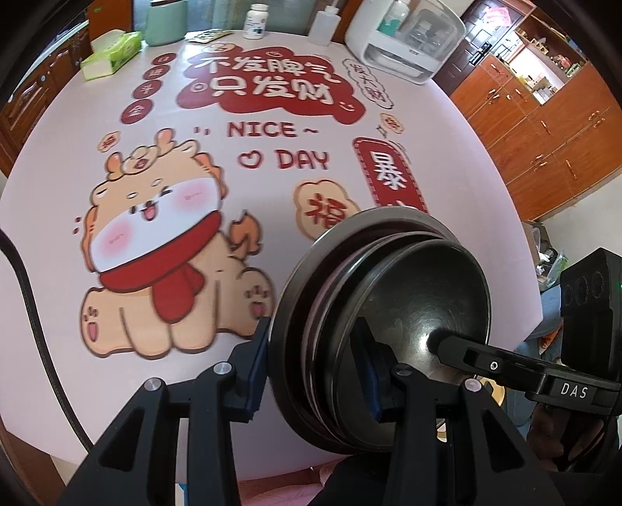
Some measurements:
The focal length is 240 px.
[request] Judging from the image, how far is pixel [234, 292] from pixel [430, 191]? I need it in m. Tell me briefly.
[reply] They're about 0.331 meters apart.
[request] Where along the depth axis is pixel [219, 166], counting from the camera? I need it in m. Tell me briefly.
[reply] I'd say 0.245 meters.
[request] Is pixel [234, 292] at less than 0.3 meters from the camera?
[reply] yes
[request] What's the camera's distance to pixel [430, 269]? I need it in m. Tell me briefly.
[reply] The camera is 0.124 meters from pixel [430, 269].
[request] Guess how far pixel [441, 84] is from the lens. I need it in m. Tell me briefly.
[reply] Around 1.957 meters.
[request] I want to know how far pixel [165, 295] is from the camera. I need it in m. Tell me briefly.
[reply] Roughly 0.190 meters.
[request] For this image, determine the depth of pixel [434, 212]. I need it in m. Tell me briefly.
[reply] I'd estimate 0.328 meters.
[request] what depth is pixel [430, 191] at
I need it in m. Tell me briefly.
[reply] That's 0.342 meters.
